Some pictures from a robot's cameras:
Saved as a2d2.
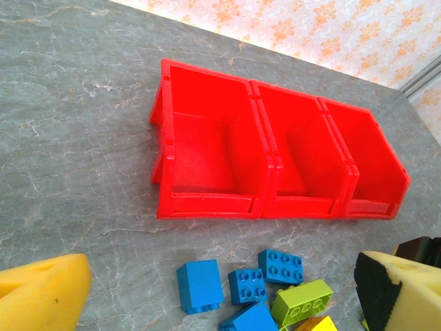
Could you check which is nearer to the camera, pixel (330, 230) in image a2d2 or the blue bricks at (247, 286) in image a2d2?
The closer one is the blue bricks at (247, 286) in image a2d2.
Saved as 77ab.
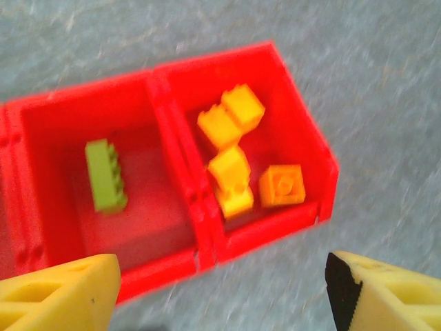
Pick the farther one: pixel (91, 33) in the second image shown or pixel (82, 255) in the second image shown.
Probably pixel (91, 33) in the second image shown.
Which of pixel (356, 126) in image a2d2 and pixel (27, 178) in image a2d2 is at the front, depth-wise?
Looks like pixel (27, 178) in image a2d2.
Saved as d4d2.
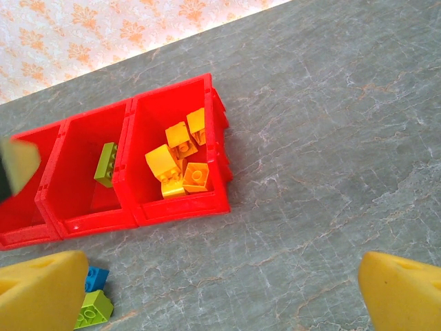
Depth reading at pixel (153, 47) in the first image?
Roughly 44.9 cm.
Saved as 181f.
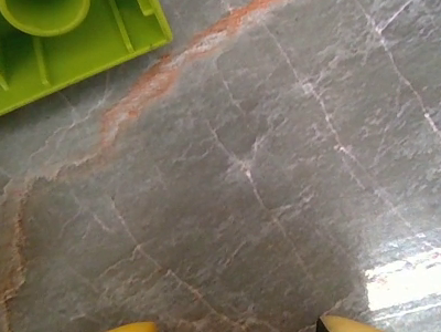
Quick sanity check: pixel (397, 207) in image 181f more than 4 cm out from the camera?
yep
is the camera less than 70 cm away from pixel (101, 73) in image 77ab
yep
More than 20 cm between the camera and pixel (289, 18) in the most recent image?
nope
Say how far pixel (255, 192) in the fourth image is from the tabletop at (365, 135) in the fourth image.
Close to 2.6 cm.
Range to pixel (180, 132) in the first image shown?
Close to 37.1 cm.
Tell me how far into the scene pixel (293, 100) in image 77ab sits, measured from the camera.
Maybe 24.8 cm.
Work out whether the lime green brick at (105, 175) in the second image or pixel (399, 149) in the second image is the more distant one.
Pixel (399, 149) in the second image is deeper.
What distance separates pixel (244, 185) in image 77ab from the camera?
Around 26.6 cm.
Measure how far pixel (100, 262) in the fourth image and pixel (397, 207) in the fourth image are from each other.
Estimated: 6.4 cm.
